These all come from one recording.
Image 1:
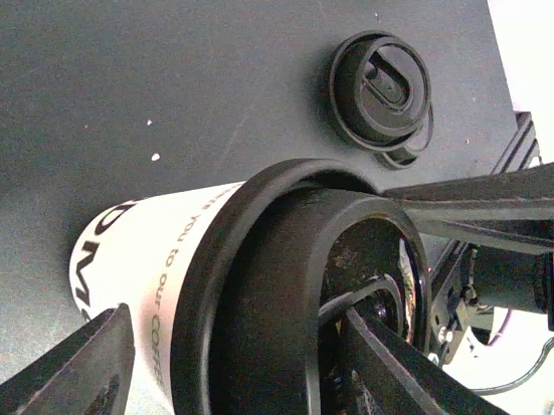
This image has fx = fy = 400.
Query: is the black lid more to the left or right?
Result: right
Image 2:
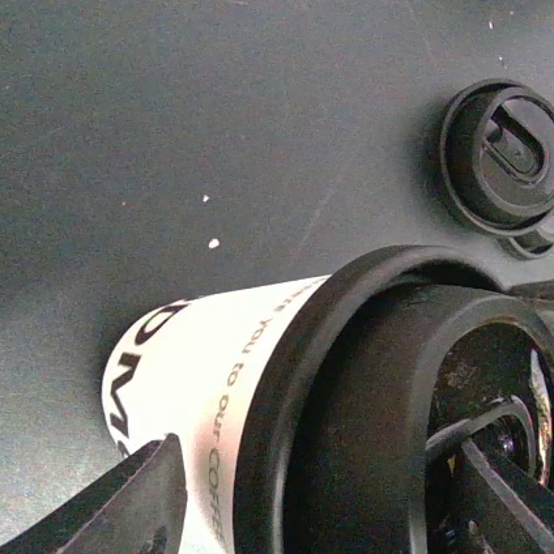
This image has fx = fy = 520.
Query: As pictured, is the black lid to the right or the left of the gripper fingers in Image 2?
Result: right
